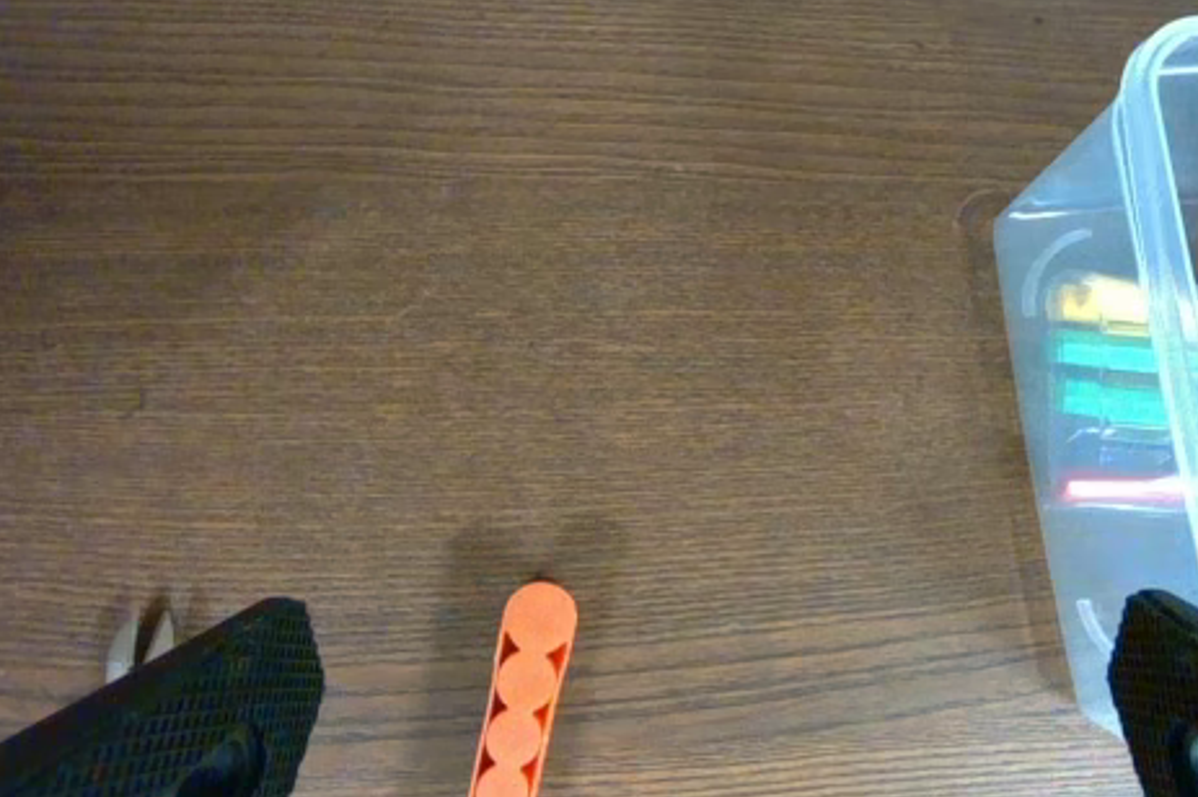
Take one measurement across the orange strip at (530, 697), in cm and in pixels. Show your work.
Physical size ≈ 1.6 cm
Edges: (494, 691), (557, 703)
Size in the image = √((557 - 494)² + (703 - 691)²) = 64 px
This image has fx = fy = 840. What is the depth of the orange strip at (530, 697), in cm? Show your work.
Distance from the camera = focal length · physical size / size in the image = 840 · 1.6 / 64 = 21.0 cm
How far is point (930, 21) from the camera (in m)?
0.297
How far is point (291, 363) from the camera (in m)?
0.248
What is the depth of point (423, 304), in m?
0.256
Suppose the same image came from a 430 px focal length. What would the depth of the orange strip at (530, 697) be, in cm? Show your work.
Distance from the camera = focal length · physical size / size in the image = 430 · 1.6 / 64 = 10.8 cm
